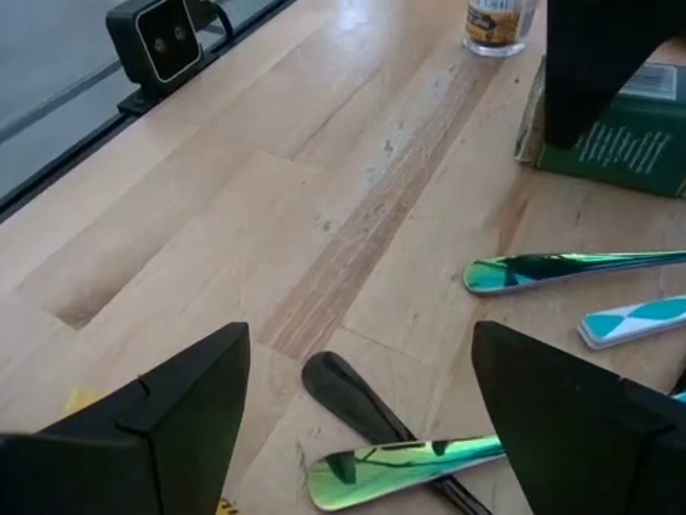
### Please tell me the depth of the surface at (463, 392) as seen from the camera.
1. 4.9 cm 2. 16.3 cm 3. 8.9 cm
2

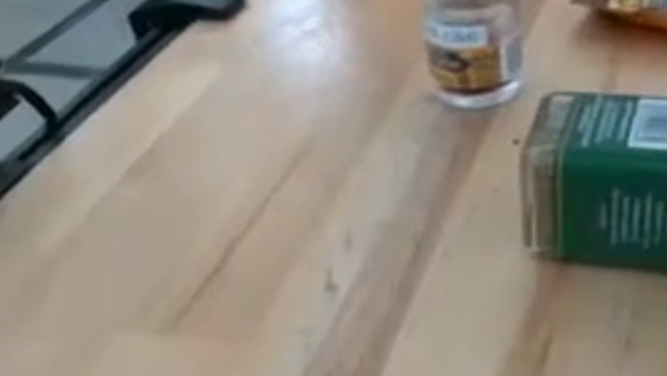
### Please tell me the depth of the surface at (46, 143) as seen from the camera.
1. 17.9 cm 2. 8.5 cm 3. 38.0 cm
3

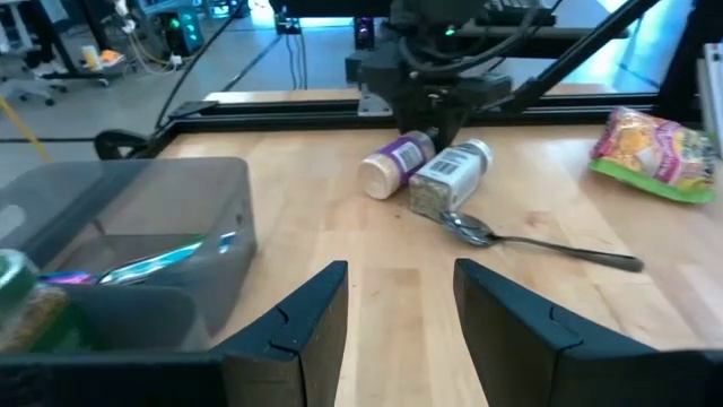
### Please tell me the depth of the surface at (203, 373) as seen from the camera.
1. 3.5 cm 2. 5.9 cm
1

